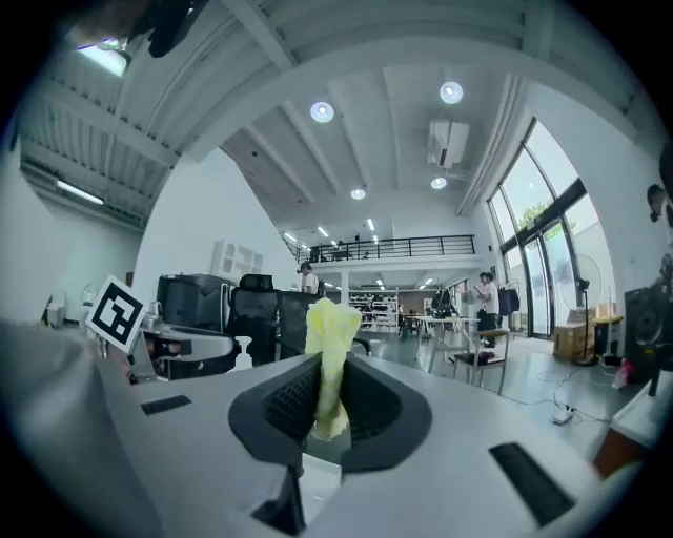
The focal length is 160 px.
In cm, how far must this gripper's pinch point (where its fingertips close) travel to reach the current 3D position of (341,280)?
675.9

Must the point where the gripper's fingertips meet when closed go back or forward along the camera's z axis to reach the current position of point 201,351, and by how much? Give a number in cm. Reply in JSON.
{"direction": "forward", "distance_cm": 5.9}

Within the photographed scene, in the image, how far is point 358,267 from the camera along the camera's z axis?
606.9 centimetres

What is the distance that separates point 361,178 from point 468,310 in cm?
659.5

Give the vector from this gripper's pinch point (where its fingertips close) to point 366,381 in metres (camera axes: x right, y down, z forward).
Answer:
(0.023, 0.006, -0.030)

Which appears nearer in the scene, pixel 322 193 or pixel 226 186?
pixel 226 186

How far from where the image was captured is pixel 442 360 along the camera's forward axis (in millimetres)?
2143

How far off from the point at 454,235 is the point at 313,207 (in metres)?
6.068

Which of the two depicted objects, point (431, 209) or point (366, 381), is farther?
point (431, 209)

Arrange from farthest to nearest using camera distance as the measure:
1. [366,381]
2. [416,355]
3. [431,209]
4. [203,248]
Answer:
[431,209], [416,355], [203,248], [366,381]

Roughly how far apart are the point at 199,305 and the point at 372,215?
651.6 centimetres

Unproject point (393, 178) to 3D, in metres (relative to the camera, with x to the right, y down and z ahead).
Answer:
(2.221, -3.806, 5.478)

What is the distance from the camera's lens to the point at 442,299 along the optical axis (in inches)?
72.98

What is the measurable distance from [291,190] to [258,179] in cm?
151.1

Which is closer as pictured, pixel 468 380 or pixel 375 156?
pixel 468 380

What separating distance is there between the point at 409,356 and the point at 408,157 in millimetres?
5866

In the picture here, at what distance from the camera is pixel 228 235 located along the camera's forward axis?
8.528 feet

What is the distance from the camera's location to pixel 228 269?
2430 millimetres

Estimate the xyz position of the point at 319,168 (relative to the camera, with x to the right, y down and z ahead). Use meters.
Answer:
(-0.694, -4.065, 5.383)

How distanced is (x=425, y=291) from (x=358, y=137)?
6676mm

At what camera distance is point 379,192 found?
20.506 feet

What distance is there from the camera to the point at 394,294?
593.5 centimetres

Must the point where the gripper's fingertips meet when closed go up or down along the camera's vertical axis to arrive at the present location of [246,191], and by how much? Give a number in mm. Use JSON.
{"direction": "up", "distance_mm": 1875}

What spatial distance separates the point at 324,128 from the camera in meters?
3.886

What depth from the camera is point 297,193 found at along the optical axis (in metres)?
6.481

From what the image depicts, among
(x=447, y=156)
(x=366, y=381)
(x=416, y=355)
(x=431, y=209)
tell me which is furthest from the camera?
(x=431, y=209)

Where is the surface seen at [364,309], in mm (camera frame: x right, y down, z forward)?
(1064, 1370, 6105)
